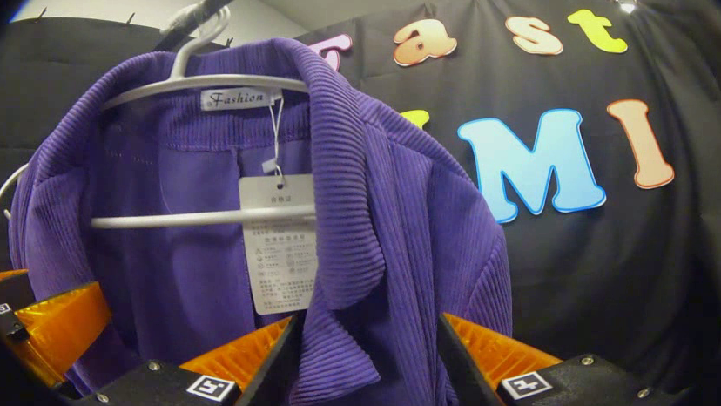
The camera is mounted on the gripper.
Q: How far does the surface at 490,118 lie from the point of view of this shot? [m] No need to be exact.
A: 0.66 m
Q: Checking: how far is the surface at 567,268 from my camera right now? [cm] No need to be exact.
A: 50 cm
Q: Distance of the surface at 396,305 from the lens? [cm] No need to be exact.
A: 12 cm
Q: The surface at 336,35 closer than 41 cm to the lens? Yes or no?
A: no
